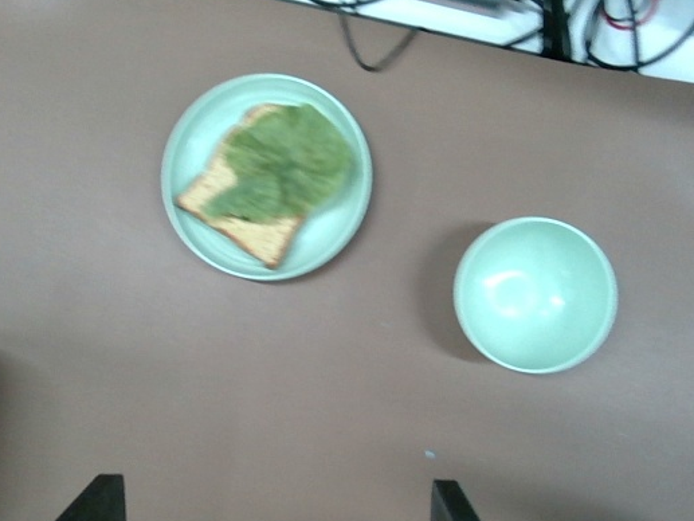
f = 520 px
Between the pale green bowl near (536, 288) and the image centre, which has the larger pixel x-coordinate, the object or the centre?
the object
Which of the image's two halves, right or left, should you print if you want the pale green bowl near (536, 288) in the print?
right
